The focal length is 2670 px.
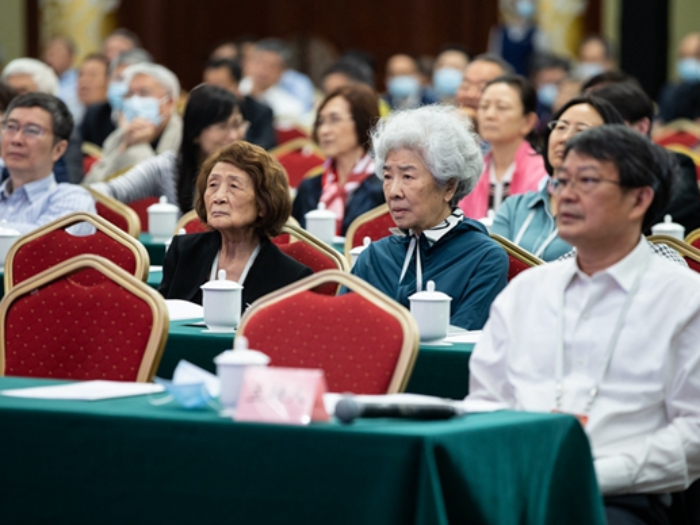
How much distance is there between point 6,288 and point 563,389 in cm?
305

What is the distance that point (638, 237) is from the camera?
495cm

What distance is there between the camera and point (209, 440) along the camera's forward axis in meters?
4.29

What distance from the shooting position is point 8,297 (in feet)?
19.6

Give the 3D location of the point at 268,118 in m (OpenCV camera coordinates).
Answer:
(-0.50, -0.89, 16.45)

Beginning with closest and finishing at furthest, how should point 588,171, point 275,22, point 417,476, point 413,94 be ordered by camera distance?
point 417,476
point 588,171
point 413,94
point 275,22

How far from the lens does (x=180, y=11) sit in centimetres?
2649

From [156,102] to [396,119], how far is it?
261 inches

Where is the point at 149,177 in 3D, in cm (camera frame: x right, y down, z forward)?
(-84, -36, 1120)

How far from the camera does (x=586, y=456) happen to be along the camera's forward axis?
4.51 m

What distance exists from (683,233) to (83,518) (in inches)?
183

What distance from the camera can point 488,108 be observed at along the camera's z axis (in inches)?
430

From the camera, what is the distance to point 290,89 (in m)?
22.8

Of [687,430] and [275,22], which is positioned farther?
[275,22]

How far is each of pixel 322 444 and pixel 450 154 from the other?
2.66 metres

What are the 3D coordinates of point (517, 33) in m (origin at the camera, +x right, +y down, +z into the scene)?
(1.62, -2.21, 25.73)

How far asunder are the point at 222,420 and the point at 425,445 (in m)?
0.42

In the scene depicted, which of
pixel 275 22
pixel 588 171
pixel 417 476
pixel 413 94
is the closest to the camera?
pixel 417 476

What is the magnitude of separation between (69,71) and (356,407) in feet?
63.0

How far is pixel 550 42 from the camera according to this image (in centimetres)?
2608

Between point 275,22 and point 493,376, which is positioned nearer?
point 493,376

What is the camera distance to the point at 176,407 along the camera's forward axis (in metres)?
4.54
